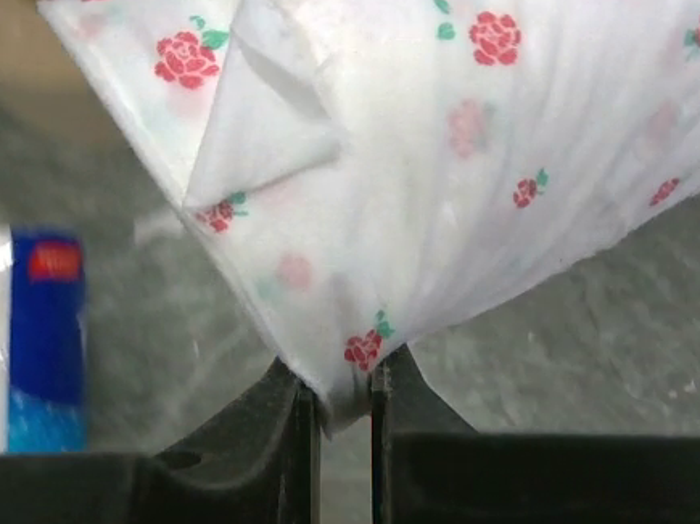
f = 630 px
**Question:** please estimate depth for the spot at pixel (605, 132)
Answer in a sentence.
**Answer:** The depth is 119 millimetres.

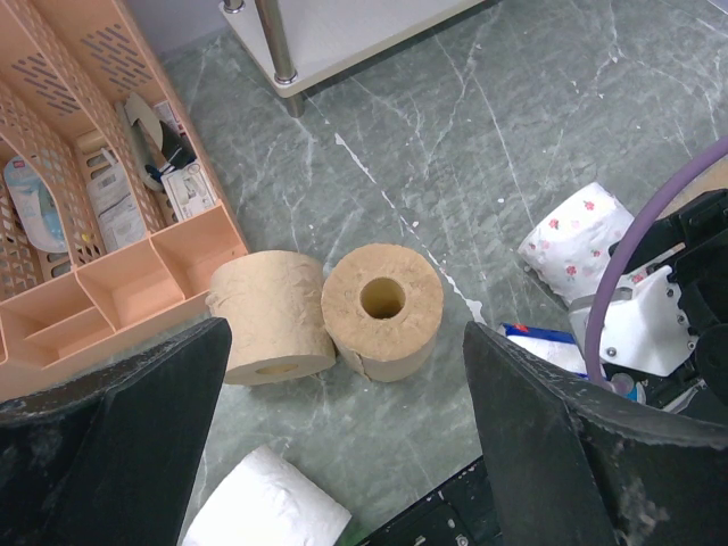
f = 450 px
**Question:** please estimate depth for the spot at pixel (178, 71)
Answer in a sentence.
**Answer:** The depth is 668 millimetres.

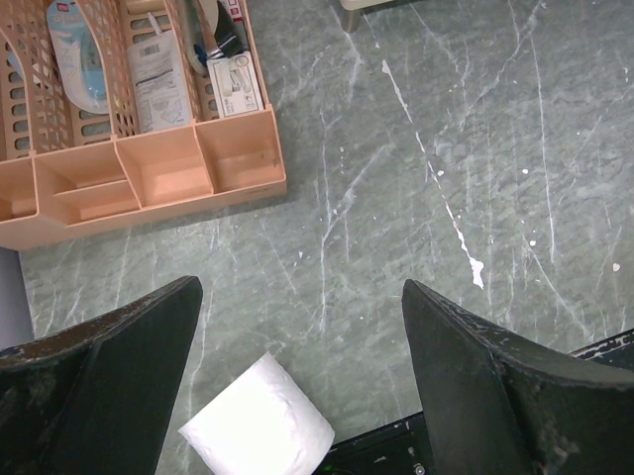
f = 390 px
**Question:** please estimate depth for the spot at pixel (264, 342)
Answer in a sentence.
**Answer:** The depth is 438 millimetres.

